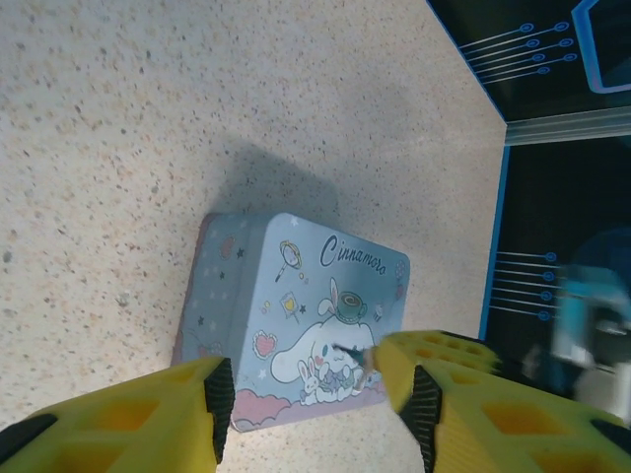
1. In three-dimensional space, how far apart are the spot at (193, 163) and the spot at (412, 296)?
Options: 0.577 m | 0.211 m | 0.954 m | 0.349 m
0.349 m
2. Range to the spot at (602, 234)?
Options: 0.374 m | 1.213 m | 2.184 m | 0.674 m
0.674 m
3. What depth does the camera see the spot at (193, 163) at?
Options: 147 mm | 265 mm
265 mm
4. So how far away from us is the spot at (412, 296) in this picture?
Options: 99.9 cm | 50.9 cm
50.9 cm
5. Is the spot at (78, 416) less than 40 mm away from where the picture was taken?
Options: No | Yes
No
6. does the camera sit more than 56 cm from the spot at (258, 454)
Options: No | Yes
No
